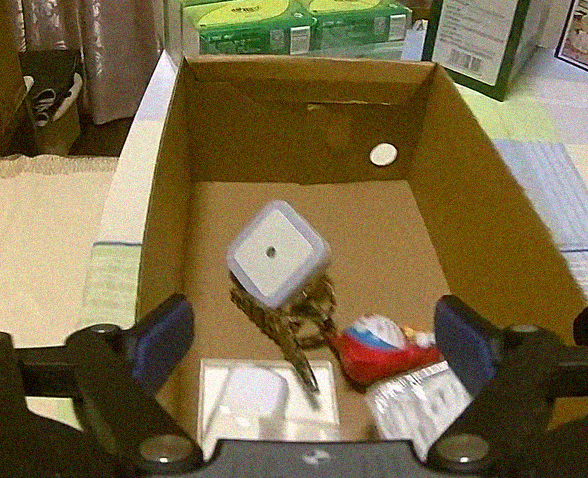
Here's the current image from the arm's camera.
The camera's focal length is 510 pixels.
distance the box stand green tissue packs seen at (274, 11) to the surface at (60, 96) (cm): 110.7
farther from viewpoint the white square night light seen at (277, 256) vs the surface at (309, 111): surface at (309, 111)
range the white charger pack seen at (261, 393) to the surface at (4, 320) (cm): 53.3
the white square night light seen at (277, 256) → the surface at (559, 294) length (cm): 18.8
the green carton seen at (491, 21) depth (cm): 54.7
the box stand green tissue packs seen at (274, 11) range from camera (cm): 51.7
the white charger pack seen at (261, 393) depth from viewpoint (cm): 30.1
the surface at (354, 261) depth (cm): 41.1
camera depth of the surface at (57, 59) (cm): 146.0
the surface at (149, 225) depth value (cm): 24.6
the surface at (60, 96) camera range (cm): 137.1
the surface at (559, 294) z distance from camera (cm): 24.5
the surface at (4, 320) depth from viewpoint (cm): 65.0
